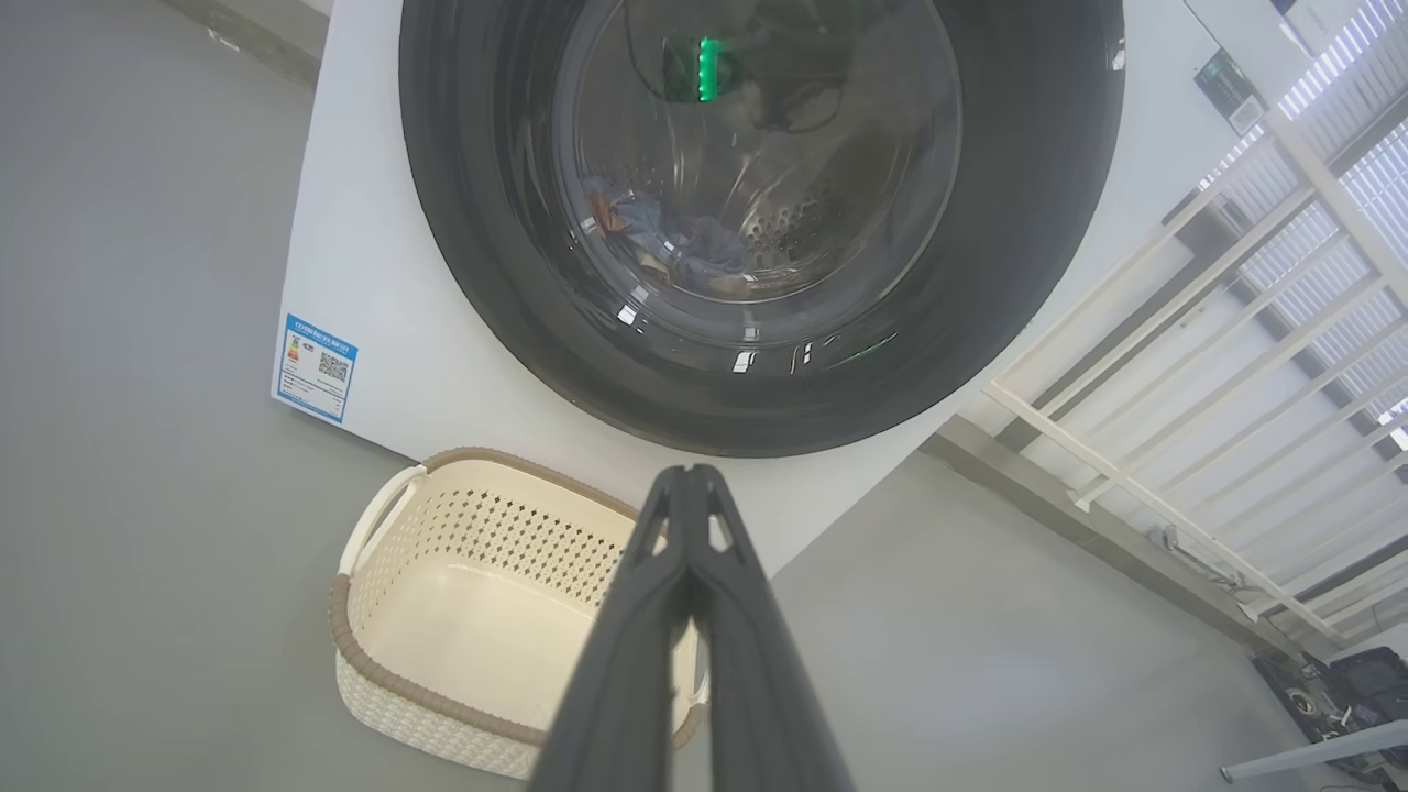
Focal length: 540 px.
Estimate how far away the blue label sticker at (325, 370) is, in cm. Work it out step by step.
True span ≈ 7.2 cm
Endpoints: (280, 360), (351, 376)
Apparent span = √((351 - 280)² + (376 - 360)²) = 73 px
Depth = focal length · true span / apparent span = 540 · 7.2 / 73 = 53.3 cm
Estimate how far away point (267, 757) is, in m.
0.366
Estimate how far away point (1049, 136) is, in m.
0.339
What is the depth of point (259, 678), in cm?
39.4
